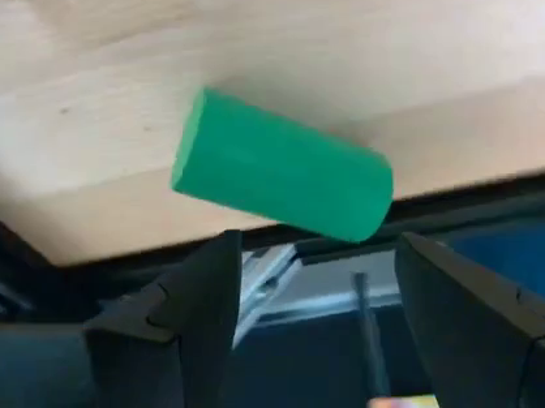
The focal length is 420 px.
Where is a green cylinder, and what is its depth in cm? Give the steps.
Pixel: (261, 166)
Edges: (271, 217), (299, 125)
Size in pixels = √((299 - 271)² + (217 - 125)²) = 96 px
Actual size ≈ 2.9 cm
Distance from the camera = focal length × actual size / size in pixels = 420 × 2.9 / 96 = 12.7 cm
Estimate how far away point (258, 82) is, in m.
0.127
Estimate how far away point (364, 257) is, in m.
0.192
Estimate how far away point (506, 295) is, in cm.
7.0
